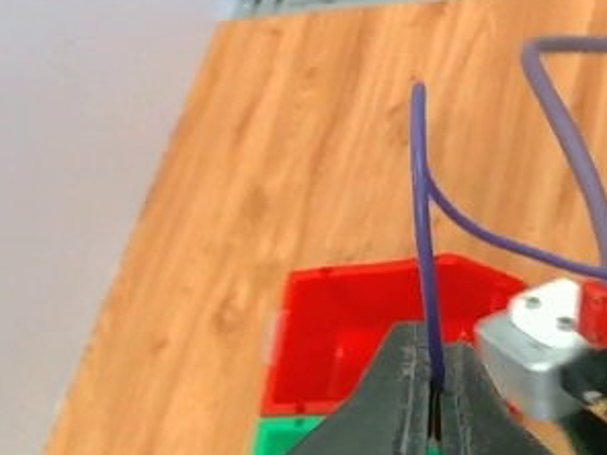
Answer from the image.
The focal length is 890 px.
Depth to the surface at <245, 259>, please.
About 844mm.
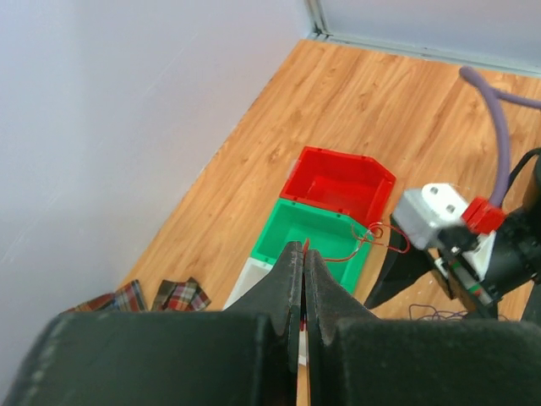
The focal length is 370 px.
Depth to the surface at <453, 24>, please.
About 789mm.
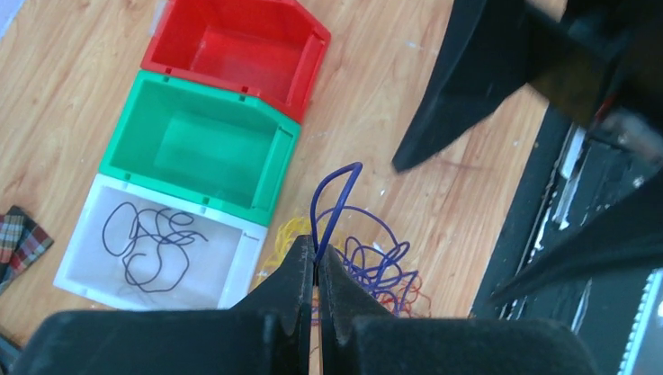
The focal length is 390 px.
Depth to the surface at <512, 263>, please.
About 438mm.
